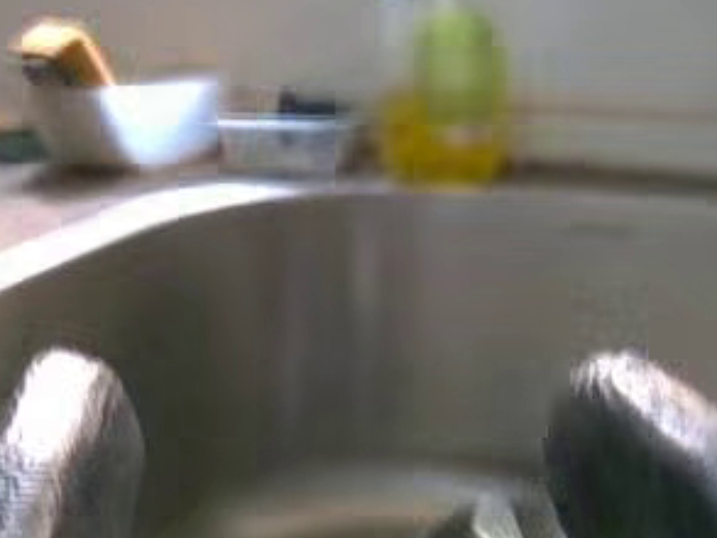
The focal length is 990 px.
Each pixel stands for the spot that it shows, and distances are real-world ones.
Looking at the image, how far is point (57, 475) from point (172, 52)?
66.0 cm

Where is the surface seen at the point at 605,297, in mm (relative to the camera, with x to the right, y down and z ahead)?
(132, 16, 551)

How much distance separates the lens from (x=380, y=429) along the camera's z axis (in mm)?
583

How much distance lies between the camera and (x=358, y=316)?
57.2cm

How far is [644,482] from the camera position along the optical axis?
0.277 ft

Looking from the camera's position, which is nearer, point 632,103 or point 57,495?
point 57,495

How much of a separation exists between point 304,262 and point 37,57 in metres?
0.21

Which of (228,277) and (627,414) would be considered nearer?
(627,414)

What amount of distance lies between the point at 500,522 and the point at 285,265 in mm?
194

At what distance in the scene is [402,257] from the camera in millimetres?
571

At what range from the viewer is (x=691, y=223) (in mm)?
526

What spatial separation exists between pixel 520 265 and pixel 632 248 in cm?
6.0

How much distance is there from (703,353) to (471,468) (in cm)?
14.5

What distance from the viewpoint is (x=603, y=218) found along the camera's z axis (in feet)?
1.79

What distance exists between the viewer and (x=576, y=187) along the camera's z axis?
56.2cm

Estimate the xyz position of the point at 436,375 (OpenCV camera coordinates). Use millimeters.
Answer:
(45, 63, 582)

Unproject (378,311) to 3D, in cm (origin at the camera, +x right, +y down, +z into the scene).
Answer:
(1.0, 2.5, 57.4)

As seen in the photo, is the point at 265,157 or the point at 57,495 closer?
the point at 57,495

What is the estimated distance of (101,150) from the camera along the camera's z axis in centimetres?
60.4

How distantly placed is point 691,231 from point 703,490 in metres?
0.47

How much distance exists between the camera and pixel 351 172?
1.952ft
